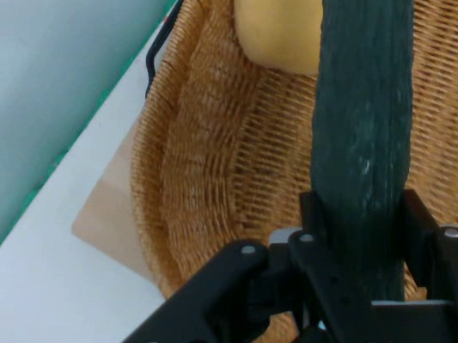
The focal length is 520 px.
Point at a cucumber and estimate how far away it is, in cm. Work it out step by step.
Location: (363, 105)
Edges: (312, 123), (410, 128)
Apparent span = √((410 - 312)² + (128 - 123)²) = 98 px
True span ≈ 3.5 cm
Depth = focal length · true span / apparent span = 520 · 3.5 / 98 = 18.6 cm
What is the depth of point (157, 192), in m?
0.332
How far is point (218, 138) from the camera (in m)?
0.372
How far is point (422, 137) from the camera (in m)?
0.368
